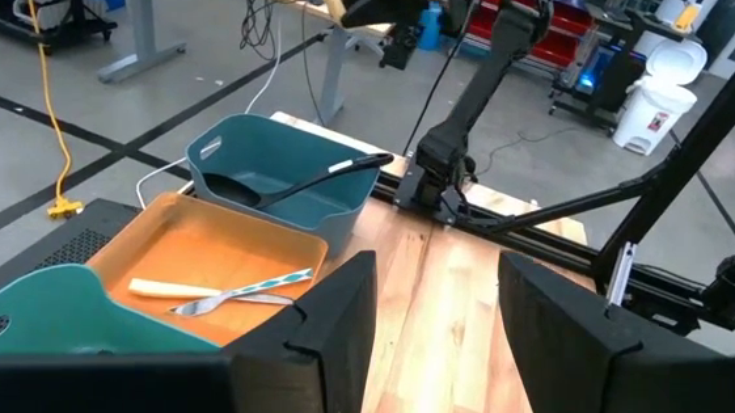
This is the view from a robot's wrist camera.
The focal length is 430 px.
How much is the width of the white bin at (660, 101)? Just about 0.4 m.
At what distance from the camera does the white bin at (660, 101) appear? The white bin at (660, 101) sits about 3.5 m away.
